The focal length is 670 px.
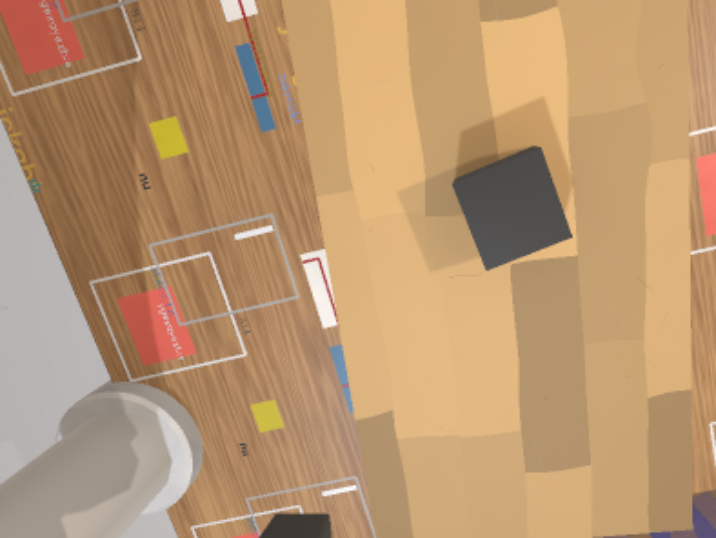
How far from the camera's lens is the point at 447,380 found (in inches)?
16.53

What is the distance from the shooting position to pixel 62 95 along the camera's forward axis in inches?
16.84

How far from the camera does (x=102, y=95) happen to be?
1.390 ft

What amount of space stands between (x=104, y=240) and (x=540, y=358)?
0.28 metres

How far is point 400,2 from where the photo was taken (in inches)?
15.09

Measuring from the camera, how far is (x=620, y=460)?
16.13 inches

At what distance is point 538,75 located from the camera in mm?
377

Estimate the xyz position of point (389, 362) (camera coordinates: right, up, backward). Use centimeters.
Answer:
(2.1, -6.0, -42.4)

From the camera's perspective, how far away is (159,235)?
435 millimetres

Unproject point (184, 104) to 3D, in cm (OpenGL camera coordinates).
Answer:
(-9.6, 9.1, -41.6)

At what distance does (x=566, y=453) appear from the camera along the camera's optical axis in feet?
1.36

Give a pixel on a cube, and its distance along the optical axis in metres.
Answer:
(511, 208), 0.345 metres
